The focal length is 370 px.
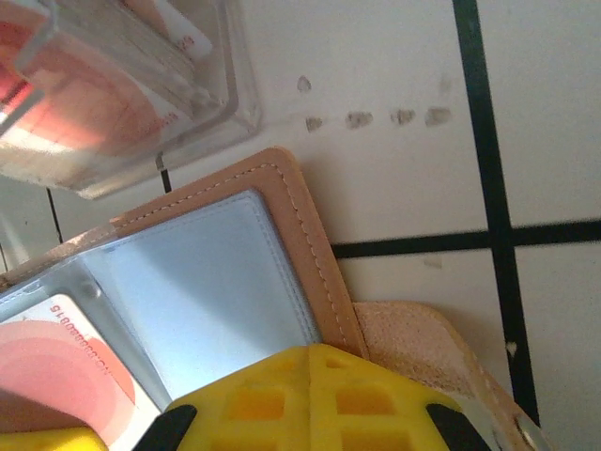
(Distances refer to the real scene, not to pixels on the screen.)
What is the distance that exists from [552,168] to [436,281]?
30mm

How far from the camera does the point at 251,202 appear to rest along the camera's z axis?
92 mm

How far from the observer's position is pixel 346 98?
83 millimetres

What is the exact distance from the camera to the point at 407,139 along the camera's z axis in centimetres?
7.7

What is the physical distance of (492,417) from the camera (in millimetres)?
73

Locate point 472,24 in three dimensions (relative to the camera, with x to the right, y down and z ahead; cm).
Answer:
(3.1, -3.7, 6.7)

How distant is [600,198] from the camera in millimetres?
60

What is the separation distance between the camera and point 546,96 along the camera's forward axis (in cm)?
6.2

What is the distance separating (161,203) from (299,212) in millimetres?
40

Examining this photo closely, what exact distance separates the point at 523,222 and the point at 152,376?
11.7 centimetres

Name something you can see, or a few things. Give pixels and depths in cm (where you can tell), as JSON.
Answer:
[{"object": "clear shallow tray", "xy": [235, 104]}, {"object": "pink-and-white credit card", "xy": [52, 377], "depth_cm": 11.7}]

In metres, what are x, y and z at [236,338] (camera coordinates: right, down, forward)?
(-0.018, 0.031, 0.104)

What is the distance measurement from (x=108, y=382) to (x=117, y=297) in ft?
0.100

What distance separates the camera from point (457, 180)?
2.87 inches

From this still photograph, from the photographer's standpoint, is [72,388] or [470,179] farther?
[72,388]

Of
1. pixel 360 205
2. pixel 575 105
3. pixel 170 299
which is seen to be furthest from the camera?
pixel 170 299

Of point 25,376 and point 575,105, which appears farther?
point 25,376

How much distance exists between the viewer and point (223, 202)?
95mm
